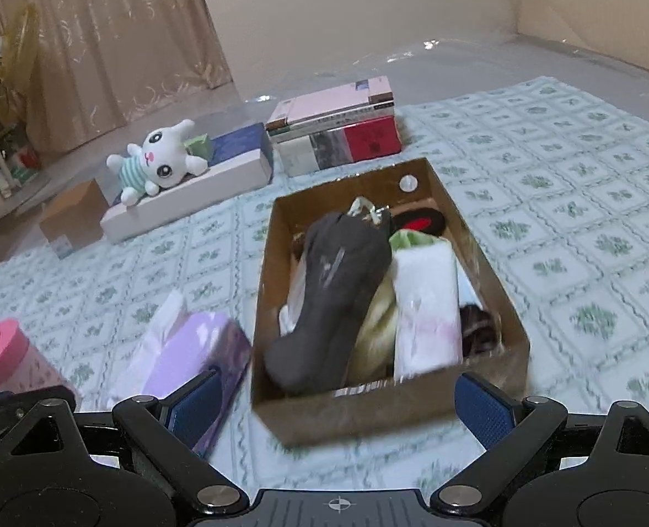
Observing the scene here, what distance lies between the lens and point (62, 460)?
0.189 ft

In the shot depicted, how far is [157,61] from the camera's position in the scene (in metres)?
1.963

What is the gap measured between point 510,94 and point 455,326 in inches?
30.75

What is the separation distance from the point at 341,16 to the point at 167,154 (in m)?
1.036

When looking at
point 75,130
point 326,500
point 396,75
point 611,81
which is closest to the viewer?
point 326,500

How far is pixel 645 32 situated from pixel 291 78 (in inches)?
49.54

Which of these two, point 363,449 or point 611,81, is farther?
point 611,81

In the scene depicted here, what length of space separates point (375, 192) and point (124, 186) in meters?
0.503

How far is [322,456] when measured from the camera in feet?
1.024

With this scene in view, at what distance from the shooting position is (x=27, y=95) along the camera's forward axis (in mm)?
1836

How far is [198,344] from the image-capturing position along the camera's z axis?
1.198 feet

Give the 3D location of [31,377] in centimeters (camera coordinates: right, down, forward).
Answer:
(-33.9, 12.7, 37.5)

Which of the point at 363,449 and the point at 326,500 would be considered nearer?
the point at 326,500

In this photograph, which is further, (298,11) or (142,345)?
(298,11)

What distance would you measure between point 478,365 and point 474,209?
306 mm

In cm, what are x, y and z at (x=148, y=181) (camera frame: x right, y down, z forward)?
(-33.8, -15.9, 73.2)

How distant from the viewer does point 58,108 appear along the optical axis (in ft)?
6.418

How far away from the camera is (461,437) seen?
0.945 ft

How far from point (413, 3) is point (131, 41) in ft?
4.941

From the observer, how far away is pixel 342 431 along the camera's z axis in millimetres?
312

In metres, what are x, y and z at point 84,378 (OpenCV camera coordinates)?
(-0.326, 0.152, 0.475)

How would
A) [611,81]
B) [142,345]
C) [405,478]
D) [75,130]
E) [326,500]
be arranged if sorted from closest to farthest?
[326,500] → [405,478] → [142,345] → [611,81] → [75,130]

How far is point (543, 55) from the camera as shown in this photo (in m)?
1.082
